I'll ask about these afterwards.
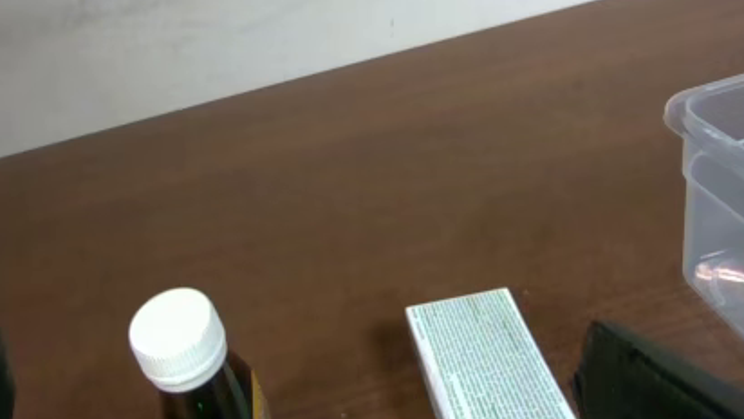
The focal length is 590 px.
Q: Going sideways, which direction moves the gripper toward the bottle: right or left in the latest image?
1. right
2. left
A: 2
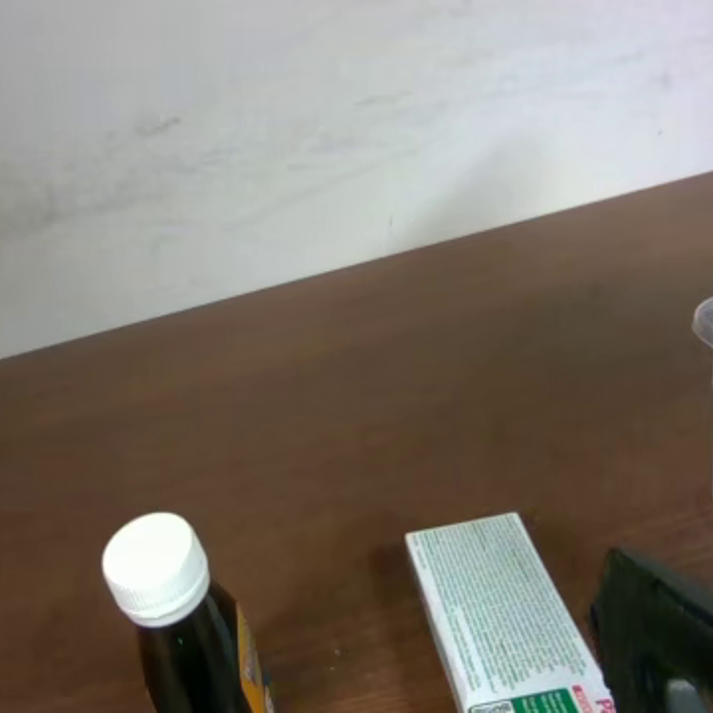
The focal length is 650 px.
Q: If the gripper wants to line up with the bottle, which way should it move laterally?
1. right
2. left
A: 2
